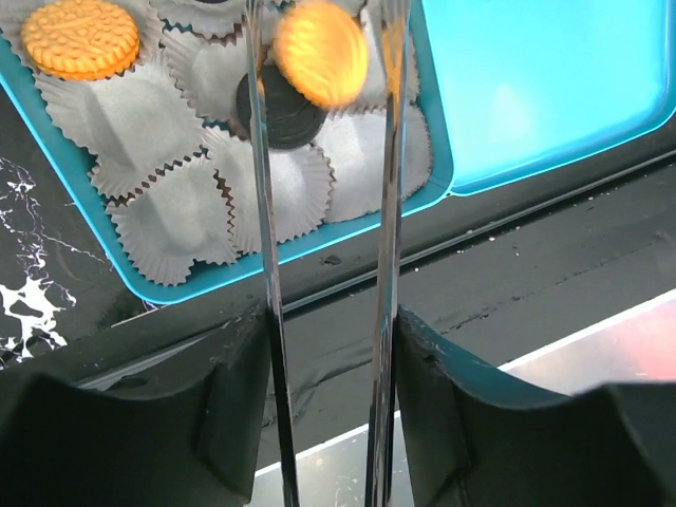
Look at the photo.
<question>Can you measure the black cookie at <277, 111> to the teal box at <438, 158>?</question>
<answer>9.1 cm</answer>
<question>Looking at this photo, what's the depth of the black cookie at <277, 111>?</question>
<answer>20.9 cm</answer>
<question>What depth does the camera see the teal box at <438, 158> at?</question>
<answer>22.8 cm</answer>
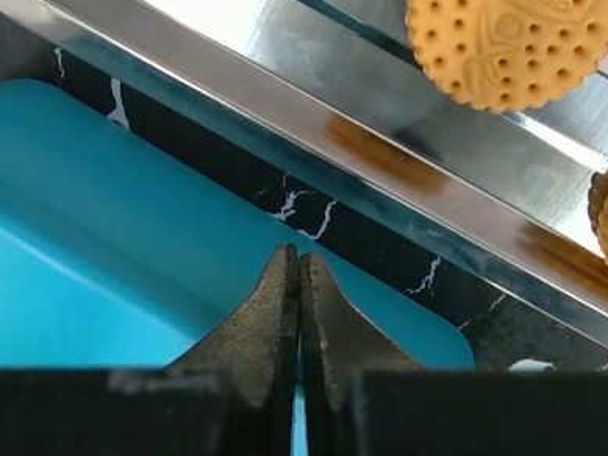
<question>Can you measure pixel <505, 225> to pixel <446, 10>?</question>
<answer>6.5 cm</answer>
<question>Looking at this photo, what's the depth of pixel <297, 67>?</question>
<answer>16.5 cm</answer>
<question>What depth does the camera see pixel <446, 10> at?</question>
<answer>13.9 cm</answer>
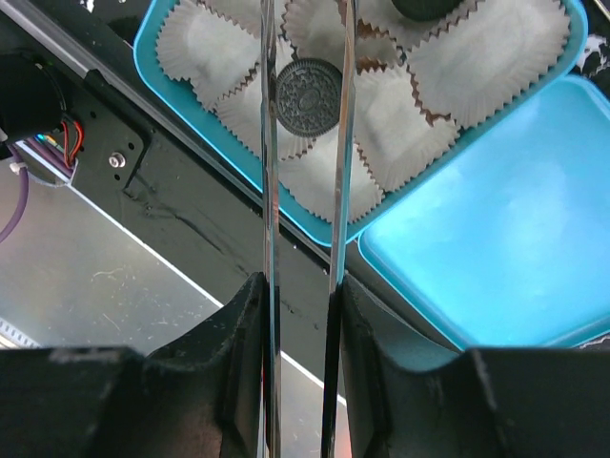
<question>Can you measure pixel <543, 257> to the black rail at <144, 191>?</question>
<answer>34.3 cm</answer>
<question>Looking at this photo, what's the depth of the black rail at <144, 191>?</question>
<answer>35.1 cm</answer>
<question>What depth does the camera see pixel <244, 131> at?</question>
<answer>26.2 cm</answer>
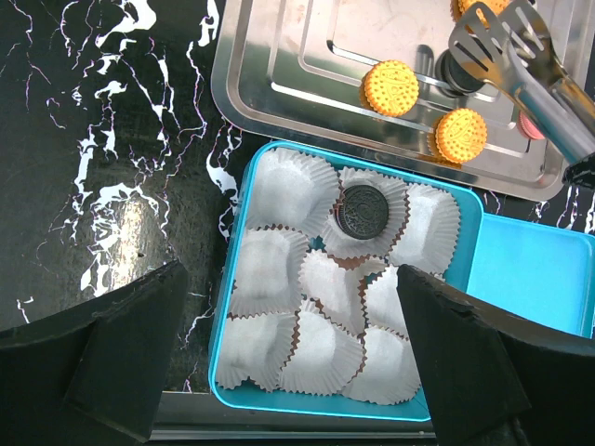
<question>Can you measure pixel <403, 150> to pixel <178, 111>?</question>
<answer>19.1 cm</answer>
<question>Looking at this photo, what's the depth of pixel <125, 256>?</question>
<answer>27.4 cm</answer>
<question>What depth does the camera see pixel <231, 261> at?</question>
<answer>24.3 cm</answer>
